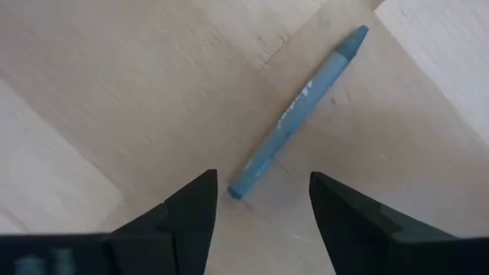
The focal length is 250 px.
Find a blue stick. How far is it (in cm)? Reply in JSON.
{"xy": [337, 62], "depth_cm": 9.7}
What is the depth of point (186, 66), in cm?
10.7
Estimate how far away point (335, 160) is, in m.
0.11
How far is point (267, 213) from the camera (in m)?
0.12
